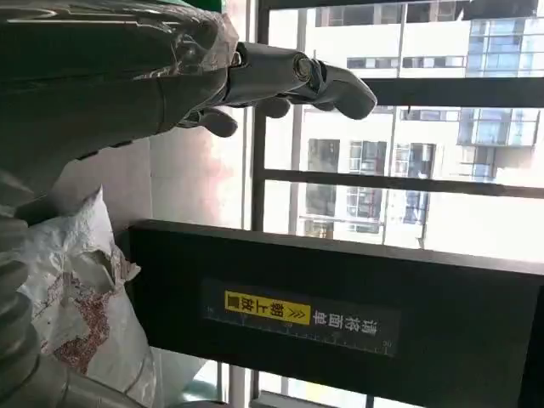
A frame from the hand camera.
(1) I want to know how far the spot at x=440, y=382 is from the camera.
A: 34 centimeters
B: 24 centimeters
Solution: A: 34 centimeters
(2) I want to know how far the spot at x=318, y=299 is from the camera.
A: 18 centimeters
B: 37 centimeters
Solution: B: 37 centimeters
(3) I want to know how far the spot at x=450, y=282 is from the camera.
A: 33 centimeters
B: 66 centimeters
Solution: A: 33 centimeters
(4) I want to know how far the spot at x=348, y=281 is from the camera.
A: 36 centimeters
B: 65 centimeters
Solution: A: 36 centimeters
